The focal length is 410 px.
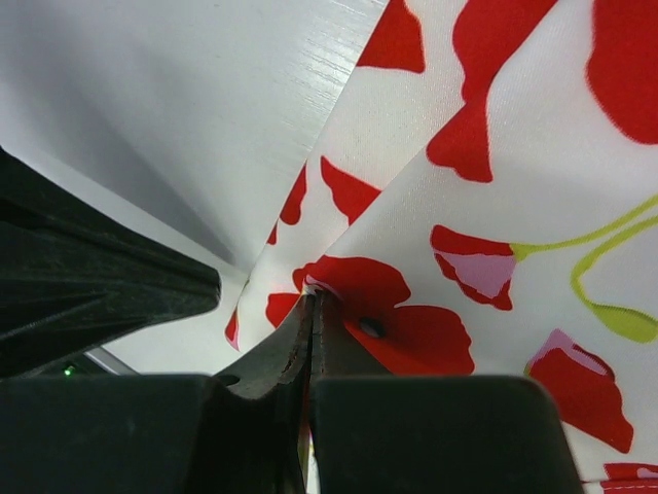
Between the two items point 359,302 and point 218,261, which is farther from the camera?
point 218,261

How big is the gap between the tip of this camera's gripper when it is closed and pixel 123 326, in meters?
0.074

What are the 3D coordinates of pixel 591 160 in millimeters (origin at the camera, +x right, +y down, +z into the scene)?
(51, -18, 78)

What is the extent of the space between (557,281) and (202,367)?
215 mm

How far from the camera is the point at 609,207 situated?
8.1 cm

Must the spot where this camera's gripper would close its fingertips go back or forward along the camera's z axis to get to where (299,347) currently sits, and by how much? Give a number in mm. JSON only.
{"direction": "back", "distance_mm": 55}

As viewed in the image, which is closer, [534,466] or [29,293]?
[534,466]

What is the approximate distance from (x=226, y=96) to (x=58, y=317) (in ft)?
0.312

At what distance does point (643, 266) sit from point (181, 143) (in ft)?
0.443

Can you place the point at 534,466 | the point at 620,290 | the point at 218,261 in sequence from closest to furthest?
the point at 534,466 < the point at 620,290 < the point at 218,261

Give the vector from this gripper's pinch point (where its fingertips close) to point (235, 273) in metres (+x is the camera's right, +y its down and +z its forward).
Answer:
(-0.034, -0.010, 0.020)

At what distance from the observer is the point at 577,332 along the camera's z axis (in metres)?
0.100

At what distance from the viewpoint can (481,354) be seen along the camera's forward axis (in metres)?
0.121

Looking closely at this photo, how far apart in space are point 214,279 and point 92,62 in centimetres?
8.7

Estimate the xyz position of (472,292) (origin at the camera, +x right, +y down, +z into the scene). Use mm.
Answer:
(38, 11, 109)

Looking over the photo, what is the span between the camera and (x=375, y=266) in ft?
0.391

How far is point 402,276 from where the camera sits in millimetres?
117

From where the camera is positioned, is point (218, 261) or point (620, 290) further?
point (218, 261)

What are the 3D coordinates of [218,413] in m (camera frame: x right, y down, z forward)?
(-0.010, 0.015, 0.036)

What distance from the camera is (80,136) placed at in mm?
167

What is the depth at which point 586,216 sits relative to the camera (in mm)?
84

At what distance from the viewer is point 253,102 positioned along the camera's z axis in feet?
0.372

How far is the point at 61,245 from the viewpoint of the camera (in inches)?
4.77

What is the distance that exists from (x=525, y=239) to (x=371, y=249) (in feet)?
0.133

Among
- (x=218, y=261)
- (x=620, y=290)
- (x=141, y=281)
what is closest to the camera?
(x=620, y=290)

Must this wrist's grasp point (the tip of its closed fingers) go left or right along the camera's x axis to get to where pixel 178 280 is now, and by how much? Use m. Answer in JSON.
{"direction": "left", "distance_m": 0.050}

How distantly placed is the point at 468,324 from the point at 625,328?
1.47 inches
